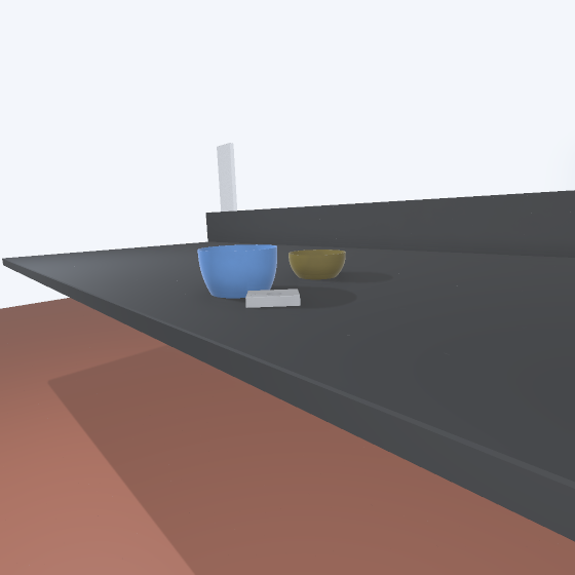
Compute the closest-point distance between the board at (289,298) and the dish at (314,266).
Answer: 5.7 inches.
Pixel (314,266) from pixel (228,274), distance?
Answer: 7.8 inches.
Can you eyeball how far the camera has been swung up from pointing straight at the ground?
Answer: 79°.
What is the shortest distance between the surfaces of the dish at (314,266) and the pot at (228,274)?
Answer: 2.8 inches.
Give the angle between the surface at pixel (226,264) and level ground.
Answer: 85°.
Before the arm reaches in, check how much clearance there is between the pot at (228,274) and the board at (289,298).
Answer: 0.5 inches.
